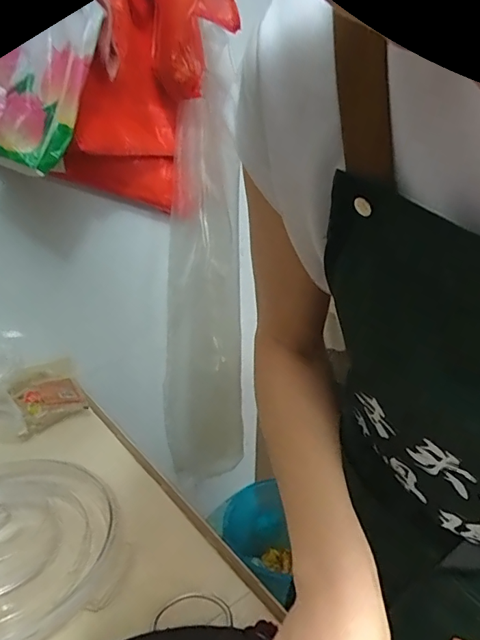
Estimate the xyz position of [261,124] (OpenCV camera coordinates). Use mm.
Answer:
(13, -121, 286)

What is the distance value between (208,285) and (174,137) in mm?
271

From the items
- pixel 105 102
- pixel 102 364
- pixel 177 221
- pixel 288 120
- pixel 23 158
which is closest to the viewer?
pixel 288 120

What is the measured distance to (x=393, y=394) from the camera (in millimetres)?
292

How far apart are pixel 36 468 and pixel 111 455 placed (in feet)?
0.559

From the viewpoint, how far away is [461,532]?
316 mm

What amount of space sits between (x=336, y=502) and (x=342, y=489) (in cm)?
1.3

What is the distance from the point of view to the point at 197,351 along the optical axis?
0.928 metres

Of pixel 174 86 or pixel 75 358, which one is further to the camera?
pixel 75 358

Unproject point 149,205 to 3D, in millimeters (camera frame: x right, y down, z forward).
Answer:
(-154, -195, 787)

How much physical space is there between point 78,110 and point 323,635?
608mm

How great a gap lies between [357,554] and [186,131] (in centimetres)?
68.7

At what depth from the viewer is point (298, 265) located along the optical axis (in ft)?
1.199

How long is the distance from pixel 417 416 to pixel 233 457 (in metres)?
0.869

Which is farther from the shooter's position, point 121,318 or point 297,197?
point 121,318

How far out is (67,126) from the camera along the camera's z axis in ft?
1.875

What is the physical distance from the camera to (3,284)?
785 millimetres

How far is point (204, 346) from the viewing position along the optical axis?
3.055ft

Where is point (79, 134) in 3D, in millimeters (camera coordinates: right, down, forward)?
(-209, -242, 603)

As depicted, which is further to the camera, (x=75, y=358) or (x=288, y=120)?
(x=75, y=358)

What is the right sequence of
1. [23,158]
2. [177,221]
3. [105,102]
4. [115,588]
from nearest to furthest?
1. [115,588]
2. [23,158]
3. [105,102]
4. [177,221]

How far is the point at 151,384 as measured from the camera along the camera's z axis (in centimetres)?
98.4

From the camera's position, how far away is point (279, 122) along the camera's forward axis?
0.907 ft
